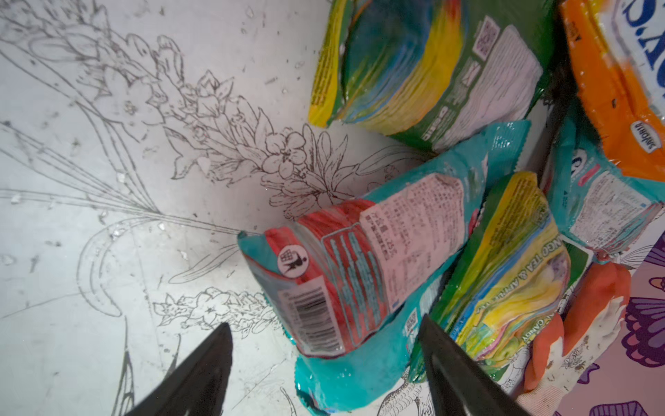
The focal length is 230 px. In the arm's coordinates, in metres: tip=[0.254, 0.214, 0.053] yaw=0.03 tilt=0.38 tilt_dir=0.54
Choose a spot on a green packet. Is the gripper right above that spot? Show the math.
Green packet: pixel (428, 70)
Spot straight below the gripper: (323, 335)
Error right in the picture ≈ 0.048 m
Error up in the picture ≈ 0.097 m
Picture right, in the arm's axes = (cos(yaw), sin(yaw)) = (cos(0.03), sin(0.03)) = (1.000, 0.030)
Picture up, in the arm's axes = (-sin(yaw), cos(yaw)) = (-0.030, 1.000)
Move = error right * picture right + error up * picture up = 0.048 * (1.000, 0.030) + 0.097 * (-0.030, 1.000) = (0.045, 0.098) m
Target = tip + move = (0.254, 0.214) + (0.045, 0.098) = (0.299, 0.312) m
Length of the move = sqrt(0.045^2 + 0.098^2) = 0.108 m
Lined up (within 0.02 m)? 0.108 >= 0.02, so no
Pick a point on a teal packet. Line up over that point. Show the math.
Teal packet: pixel (603, 205)
Spot straight below the gripper: (323, 335)
Error right in the picture ≈ 0.247 m
Error up in the picture ≈ 0.020 m
Picture right, in the arm's axes = (cos(yaw), sin(yaw)) = (cos(0.03), sin(0.03)) = (1.000, 0.030)
Picture up, in the arm's axes = (-sin(yaw), cos(yaw)) = (-0.030, 1.000)
Move = error right * picture right + error up * picture up = 0.247 * (1.000, 0.030) + 0.020 * (-0.030, 1.000) = (0.246, 0.027) m
Target = tip + move = (0.254, 0.214) + (0.246, 0.027) = (0.500, 0.241) m
Length of the move = sqrt(0.246^2 + 0.027^2) = 0.247 m
Already lined up (within 0.02 m)? 0.247 >= 0.02, so no
